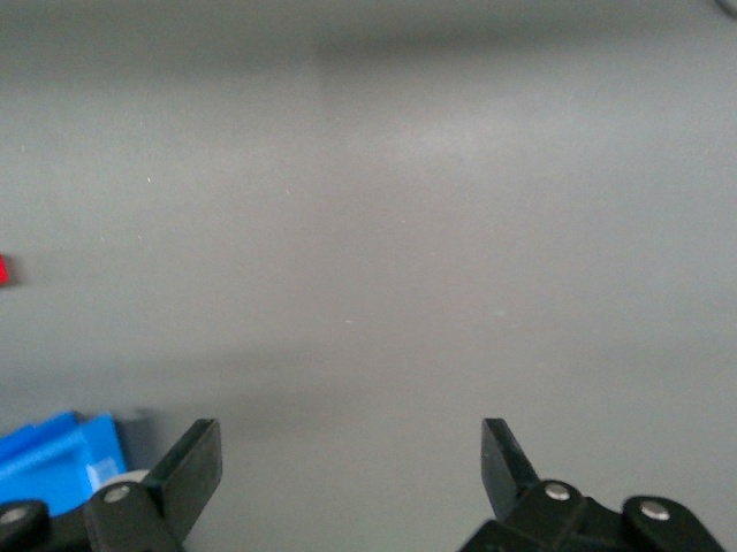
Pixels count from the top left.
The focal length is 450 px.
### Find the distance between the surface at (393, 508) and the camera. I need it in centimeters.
Somewhere near 58.6cm.

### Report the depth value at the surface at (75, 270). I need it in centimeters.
Somewhere near 53.5cm.

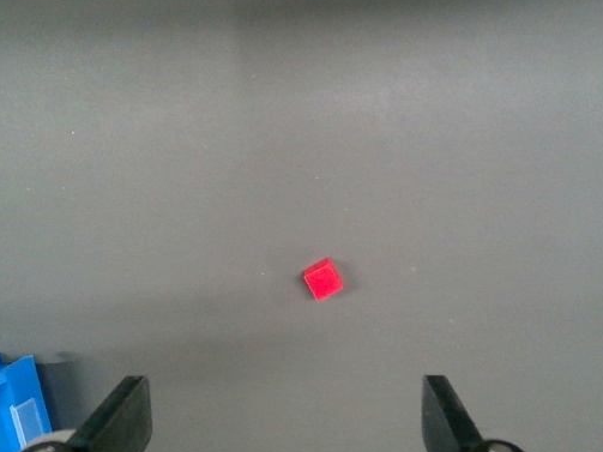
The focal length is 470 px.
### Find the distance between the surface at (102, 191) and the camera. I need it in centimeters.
Somewhere near 57.9cm.

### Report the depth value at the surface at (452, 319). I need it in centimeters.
Somewhere near 59.4cm.

